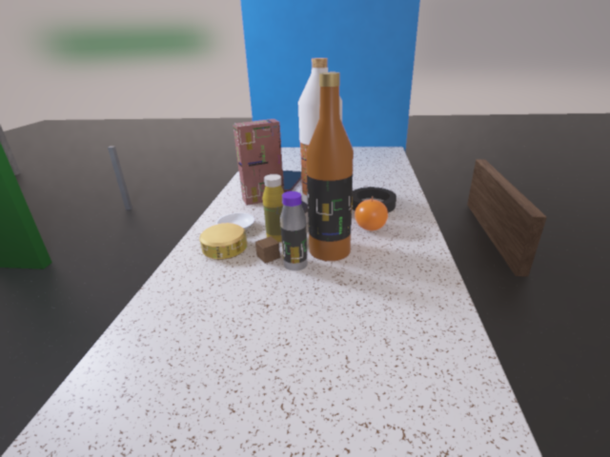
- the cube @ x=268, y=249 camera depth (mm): 626
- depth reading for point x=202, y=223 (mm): 783
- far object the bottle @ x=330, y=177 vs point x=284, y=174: point x=284, y=174
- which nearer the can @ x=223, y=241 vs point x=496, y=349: can @ x=223, y=241
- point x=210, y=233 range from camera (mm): 665
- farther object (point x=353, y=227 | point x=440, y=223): point x=440, y=223
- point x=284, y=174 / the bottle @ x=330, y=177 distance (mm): 472
